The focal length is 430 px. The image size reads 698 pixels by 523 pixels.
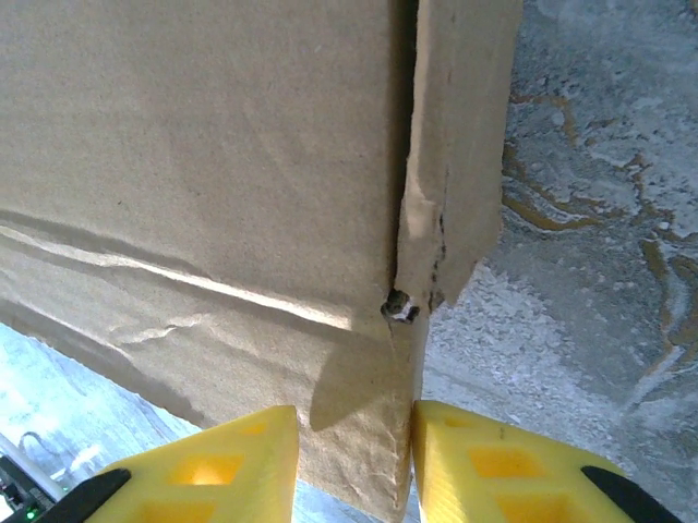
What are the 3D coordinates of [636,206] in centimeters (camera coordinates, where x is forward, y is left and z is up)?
(9.5, -6.4, 1.3)

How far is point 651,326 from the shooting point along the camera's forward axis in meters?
0.101

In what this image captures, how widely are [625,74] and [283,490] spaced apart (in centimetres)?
10.7

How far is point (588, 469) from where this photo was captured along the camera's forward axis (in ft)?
0.204

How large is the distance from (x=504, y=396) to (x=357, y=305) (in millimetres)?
67

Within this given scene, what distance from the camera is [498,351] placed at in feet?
0.407

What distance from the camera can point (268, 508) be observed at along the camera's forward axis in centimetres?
6.5

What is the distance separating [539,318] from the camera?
0.115 meters

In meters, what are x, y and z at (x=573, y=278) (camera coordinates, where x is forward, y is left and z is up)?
(0.107, -0.056, -0.004)

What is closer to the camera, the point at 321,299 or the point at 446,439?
the point at 446,439

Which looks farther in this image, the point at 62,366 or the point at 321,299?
the point at 62,366

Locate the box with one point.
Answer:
(196,153)

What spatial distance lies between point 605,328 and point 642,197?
0.034 m

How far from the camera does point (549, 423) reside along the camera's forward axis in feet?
0.404

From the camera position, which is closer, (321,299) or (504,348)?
(321,299)

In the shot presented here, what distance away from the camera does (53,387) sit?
329 mm

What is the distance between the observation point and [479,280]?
12.0 centimetres

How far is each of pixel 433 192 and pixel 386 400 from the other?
0.158 ft
